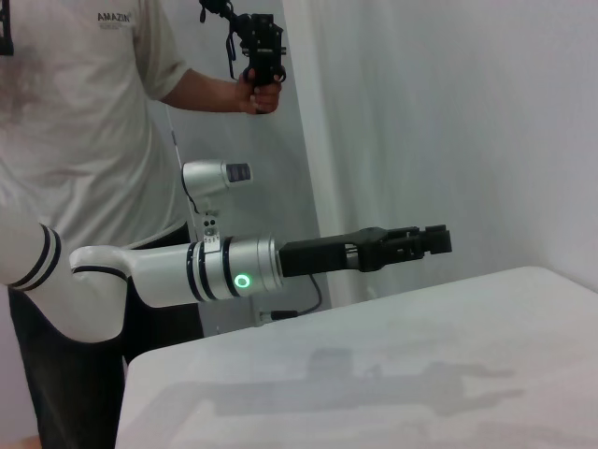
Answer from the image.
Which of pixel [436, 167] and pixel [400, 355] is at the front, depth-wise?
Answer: Pixel [400, 355], it seems.
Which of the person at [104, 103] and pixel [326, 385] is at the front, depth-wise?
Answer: Pixel [326, 385], it seems.
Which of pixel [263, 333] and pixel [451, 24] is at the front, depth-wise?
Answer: Pixel [263, 333], it seems.
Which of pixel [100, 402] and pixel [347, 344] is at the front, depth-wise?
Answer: Pixel [347, 344], it seems.
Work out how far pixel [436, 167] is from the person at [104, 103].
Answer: Looks like 25.0 inches.
